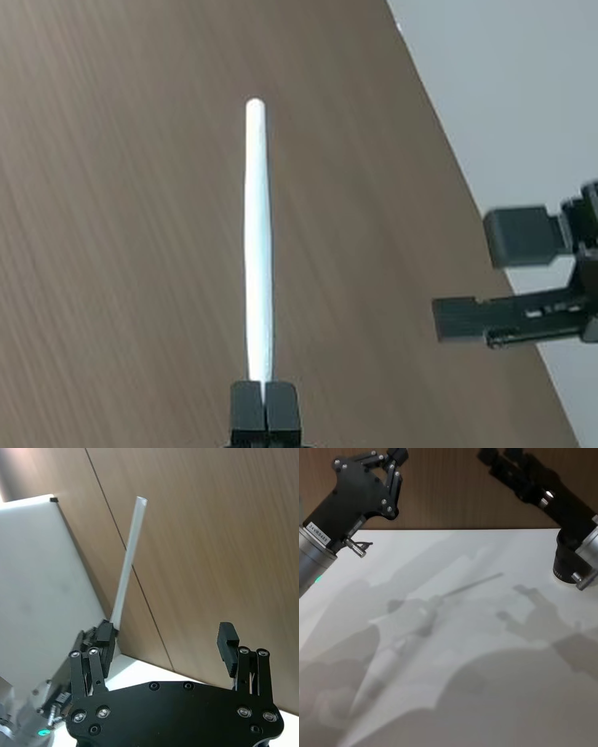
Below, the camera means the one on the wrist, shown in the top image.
1. Is it the case that the surface at (x=240, y=58) is closer to the camera than the surface at (x=593, y=391)? Reply YES or NO.
YES
2. Any idea how far the surface at (x=240, y=58) is from the surface at (x=392, y=34)?
~26.5 cm
3. Identify the one closer to the camera: the surface at (x=224, y=358) or the surface at (x=458, y=421).
the surface at (x=224, y=358)
4. Which is the more distant of the surface at (x=392, y=34) and the surface at (x=106, y=49)?
the surface at (x=392, y=34)
5. What's the z-distance of the surface at (x=311, y=428) from the camera?
~50.9 cm
